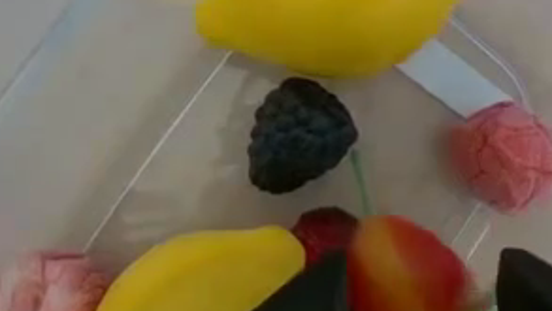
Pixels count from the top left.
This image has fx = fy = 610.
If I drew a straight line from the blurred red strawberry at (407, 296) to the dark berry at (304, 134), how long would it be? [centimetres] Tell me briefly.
approx 4.5cm

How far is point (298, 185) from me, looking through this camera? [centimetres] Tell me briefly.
Close to 14.4cm.

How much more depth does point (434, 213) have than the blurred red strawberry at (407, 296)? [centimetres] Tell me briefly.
Estimated 5.1cm.

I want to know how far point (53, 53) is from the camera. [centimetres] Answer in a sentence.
Its depth is about 15.4cm.

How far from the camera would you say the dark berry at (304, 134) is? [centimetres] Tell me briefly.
About 13.7cm from the camera.

